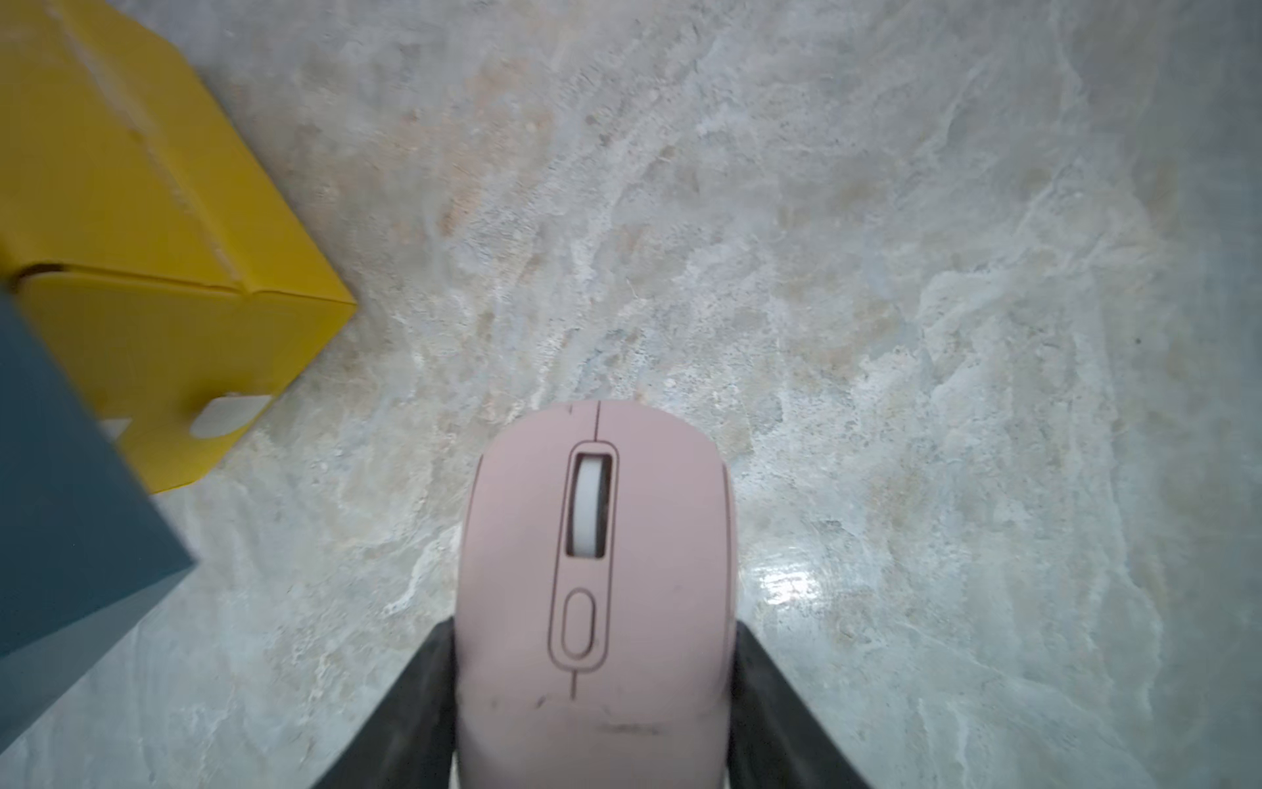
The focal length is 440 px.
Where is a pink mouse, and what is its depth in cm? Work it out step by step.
Position in the image: (598, 554)
Opposite edges: (457, 594), (733, 594)
Size in pixels = 733 - 457 = 276 px
Actual size ≈ 5.6 cm
Depth = focal length × actual size / size in pixels = 440 × 5.6 / 276 = 8.9 cm
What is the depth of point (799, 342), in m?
0.23
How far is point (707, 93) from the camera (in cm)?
22.9
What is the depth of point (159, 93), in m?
0.24
